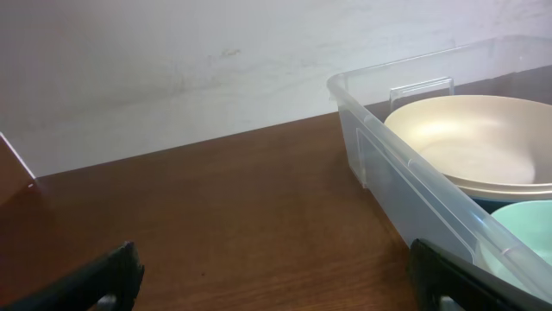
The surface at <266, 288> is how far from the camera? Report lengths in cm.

About 28.3 cm

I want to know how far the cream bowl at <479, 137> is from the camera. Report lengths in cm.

About 37.4 cm

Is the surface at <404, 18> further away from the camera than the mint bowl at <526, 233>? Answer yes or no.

Yes

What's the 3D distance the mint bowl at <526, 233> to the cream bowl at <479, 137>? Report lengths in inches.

About 7.6 in

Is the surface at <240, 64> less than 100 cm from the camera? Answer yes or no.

Yes

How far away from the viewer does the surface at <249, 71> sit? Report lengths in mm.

About 578 mm

